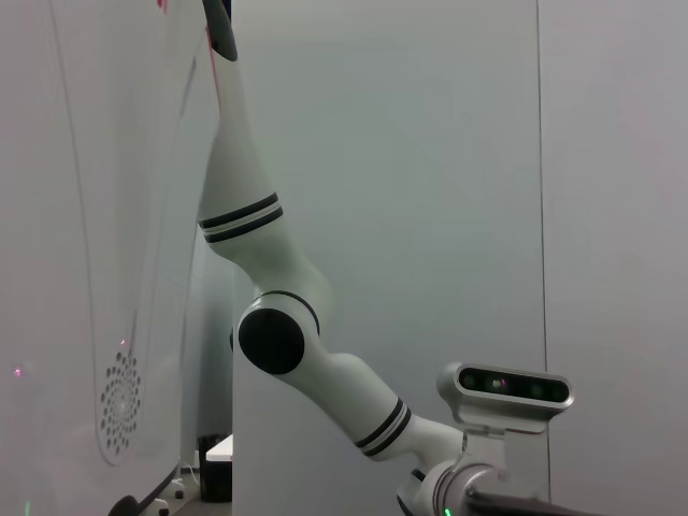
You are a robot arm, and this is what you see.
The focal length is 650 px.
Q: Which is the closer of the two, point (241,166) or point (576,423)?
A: That's point (241,166).
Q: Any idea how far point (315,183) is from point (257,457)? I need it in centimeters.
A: Around 35.7 centimeters.
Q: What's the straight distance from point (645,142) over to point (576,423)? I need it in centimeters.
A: Straight line: 35.5 centimeters.
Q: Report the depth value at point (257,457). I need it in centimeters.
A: It's roughly 82.9 centimeters from the lens.
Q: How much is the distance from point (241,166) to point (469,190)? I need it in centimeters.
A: Close to 40.3 centimeters.
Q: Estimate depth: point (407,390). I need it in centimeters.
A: Its depth is about 82.0 centimeters.
